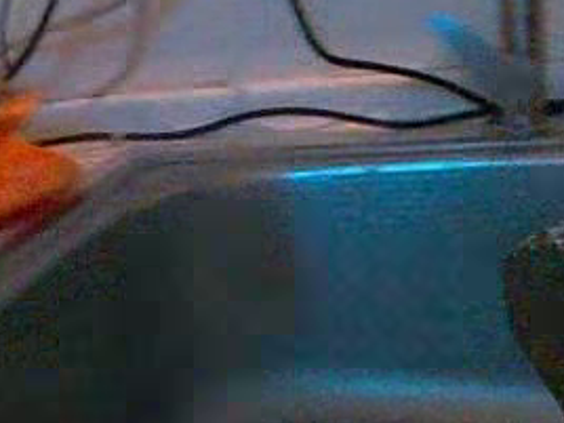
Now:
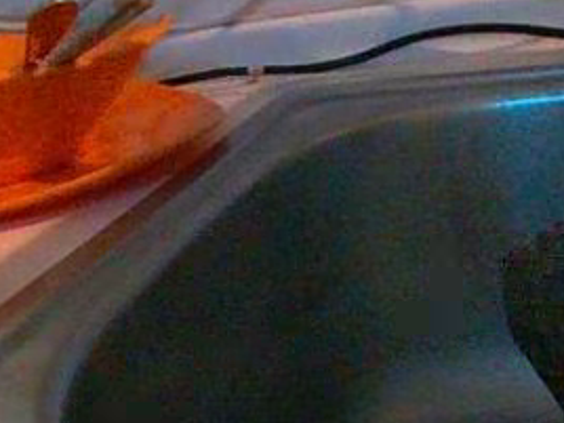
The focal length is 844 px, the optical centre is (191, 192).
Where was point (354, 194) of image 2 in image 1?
[184, 240]
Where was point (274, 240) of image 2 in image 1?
[115, 274]
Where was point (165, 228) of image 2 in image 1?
[25, 261]
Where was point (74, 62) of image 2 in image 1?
out of view
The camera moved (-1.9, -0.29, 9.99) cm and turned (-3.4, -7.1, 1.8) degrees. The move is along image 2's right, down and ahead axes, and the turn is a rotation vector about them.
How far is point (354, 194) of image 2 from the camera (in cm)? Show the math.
In image 1: (184, 240)
Lens distortion: small
With the camera's turn undone = (184, 240) rotated by (3.4, 7.1, -1.8) degrees = (290, 189)
Shift in x = 290 - 354 = -64 px
Pixels from centre = 290 - 191 = 99 px
Depth = (focal length * move right - pixels from centre * move ahead) / shift = (844 * (-1.9) - 99 * 9.99) / (-64) = (-1603.6 - 989.01) / (-64) = -2592.61 / (-64) = 40.5 cm
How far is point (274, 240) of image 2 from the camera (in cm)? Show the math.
In image 1: (115, 274)
Lens distortion: small
With the camera's turn undone = (115, 274) rotated by (3.4, 7.1, -1.8) degrees = (222, 224)
Shift in x = 222 - 274 = -52 px
Pixels from centre = 222 - 191 = 31 px
Depth = (focal length * move right - pixels from centre * move ahead) / shift = (844 * (-1.9) - 31 * 9.99) / (-52) = (-1603.6 - 309.69) / (-52) = -1913.29 / (-52) = 36.8 cm
